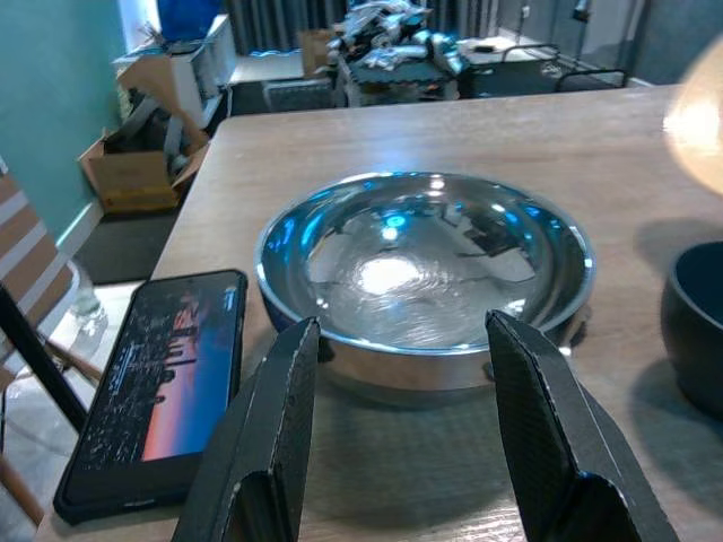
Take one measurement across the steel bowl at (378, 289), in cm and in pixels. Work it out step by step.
Actual size ~ 16.1 cm
Edge pixels: (260, 289), (591, 289)
Size in pixels = 591 - 260 = 331 px
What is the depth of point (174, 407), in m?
0.241
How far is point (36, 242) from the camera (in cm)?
73.5
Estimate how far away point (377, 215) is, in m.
0.315
